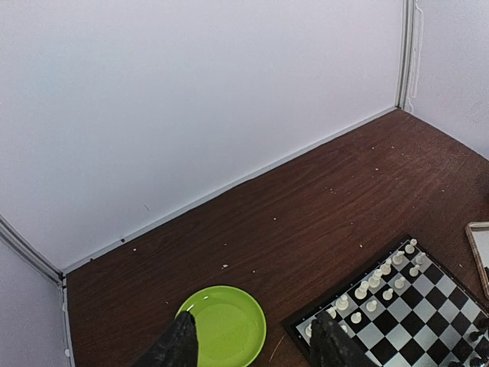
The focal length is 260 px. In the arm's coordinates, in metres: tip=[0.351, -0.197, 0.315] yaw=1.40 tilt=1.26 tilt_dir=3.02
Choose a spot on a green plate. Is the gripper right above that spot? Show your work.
Green plate: pixel (229, 321)
Spot straight below the gripper: below the image
Offset right in the image ~ -0.089 m
Offset up in the image ~ 0.103 m
Image right, in the arm's axes = (cos(yaw), sin(yaw)) = (cos(1.40), sin(1.40)) = (0.170, 0.985)
Image up, in the arm's axes = (-sin(yaw), cos(yaw)) = (-0.985, 0.170)
Move = offset right * image right + offset up * image up = -0.089 * (0.170, 0.985) + 0.103 * (-0.985, 0.170) = (-0.117, -0.070) m
New position = tip + move = (0.351, -0.197) + (-0.117, -0.070) = (0.234, -0.267) m
Distance to move = sqrt((-0.117)**2 + (-0.070)**2) = 0.136 m
Lined up (within 0.02 m)? 0.136 >= 0.02, so no
